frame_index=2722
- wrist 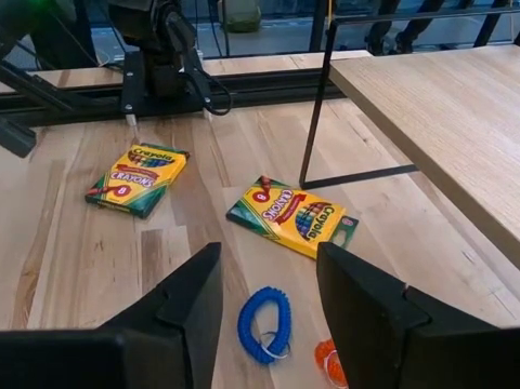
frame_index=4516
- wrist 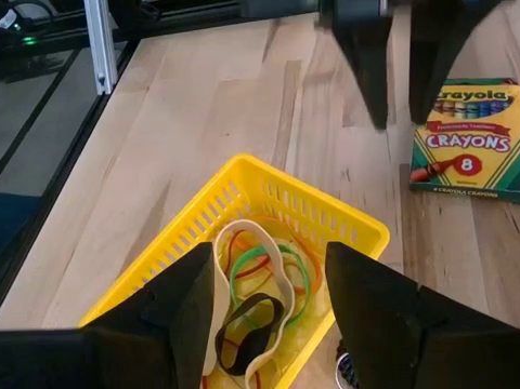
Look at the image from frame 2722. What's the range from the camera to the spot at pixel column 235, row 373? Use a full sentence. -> From where the picture was taken, the spot at pixel column 235, row 373 is about 24.9 centimetres away.
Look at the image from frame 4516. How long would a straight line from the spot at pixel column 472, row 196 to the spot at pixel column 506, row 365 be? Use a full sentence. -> The spot at pixel column 472, row 196 and the spot at pixel column 506, row 365 sit about 23.3 centimetres from each other.
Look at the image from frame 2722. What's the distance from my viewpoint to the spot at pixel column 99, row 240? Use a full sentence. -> The camera is separated from the spot at pixel column 99, row 240 by 32.8 centimetres.
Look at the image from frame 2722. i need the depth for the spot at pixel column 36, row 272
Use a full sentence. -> The spot at pixel column 36, row 272 has a depth from the camera of 29.6 centimetres.
